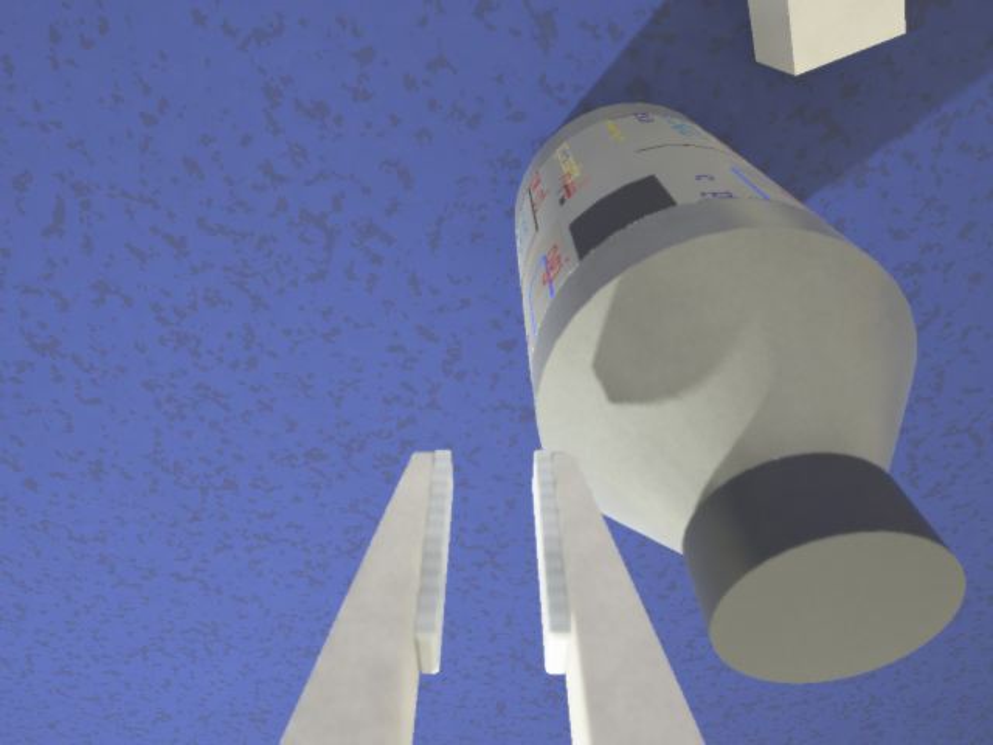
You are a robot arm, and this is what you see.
Under 10 in from my fingertips to point <33, 230>?
A: Yes
B: No
Answer: A
How much reach is still needed along the approach axis to get level with point <944, 385>?
A: 5 in
B: 7 in
C: 10 in
D: 3 in
Answer: A
How far forward along the gripper's pointing direction does point <0, 41> sit relative to the gripper's fingertips?
A: 2 in
B: 5 in
Answer: B
left/right distance from the fingertips to point <0, 41>
A: 5 in to the left
B: 5 in to the right
Answer: A
The bottle, left of the hand or right of it?
A: left
B: right
Answer: B
what sideways move puts the gripper in line with point <944, 385>?
A: 7 in to the right
B: 7 in to the left
Answer: A
